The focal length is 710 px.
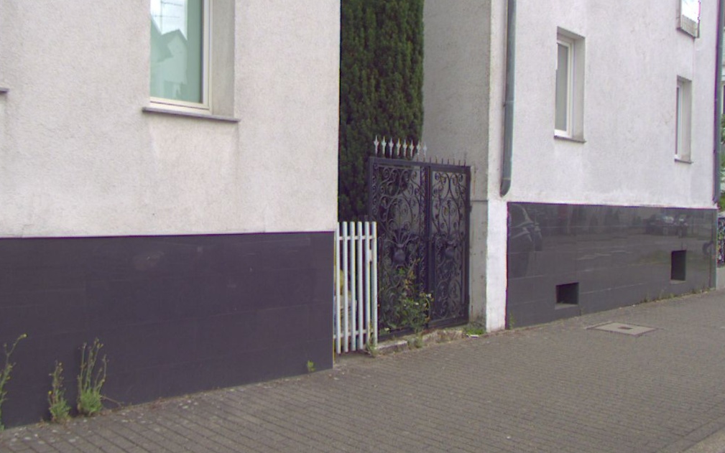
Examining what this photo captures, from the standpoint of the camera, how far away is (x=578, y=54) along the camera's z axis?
1043cm

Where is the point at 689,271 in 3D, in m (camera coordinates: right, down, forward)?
(5.78, 0.77, 13.98)

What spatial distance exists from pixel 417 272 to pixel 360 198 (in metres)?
0.98

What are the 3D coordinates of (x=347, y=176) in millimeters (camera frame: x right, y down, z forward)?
(-173, -511, 7668)

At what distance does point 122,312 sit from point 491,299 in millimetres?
5005

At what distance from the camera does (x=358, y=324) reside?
696cm

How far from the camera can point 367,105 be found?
7518mm

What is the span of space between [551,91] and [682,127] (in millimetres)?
5547

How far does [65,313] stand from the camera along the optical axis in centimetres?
423

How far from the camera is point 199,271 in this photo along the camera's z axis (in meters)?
5.06

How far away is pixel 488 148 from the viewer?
8.49m

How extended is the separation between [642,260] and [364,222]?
22.1 feet

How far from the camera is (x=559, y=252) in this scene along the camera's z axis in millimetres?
9802

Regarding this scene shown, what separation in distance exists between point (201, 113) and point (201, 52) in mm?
697

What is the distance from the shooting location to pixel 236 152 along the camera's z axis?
5348 mm

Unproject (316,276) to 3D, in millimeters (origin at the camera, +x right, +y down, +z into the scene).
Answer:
(-395, 408, 6025)

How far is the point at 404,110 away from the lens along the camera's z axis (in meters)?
7.62

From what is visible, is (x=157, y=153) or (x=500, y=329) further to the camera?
(x=500, y=329)

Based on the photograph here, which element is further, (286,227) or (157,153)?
(286,227)

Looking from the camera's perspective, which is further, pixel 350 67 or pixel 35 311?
pixel 350 67

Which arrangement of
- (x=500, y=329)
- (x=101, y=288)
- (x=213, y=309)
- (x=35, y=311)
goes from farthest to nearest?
1. (x=500, y=329)
2. (x=213, y=309)
3. (x=101, y=288)
4. (x=35, y=311)

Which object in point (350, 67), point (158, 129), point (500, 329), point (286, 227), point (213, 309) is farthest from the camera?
point (500, 329)

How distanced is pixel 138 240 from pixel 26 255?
80 centimetres
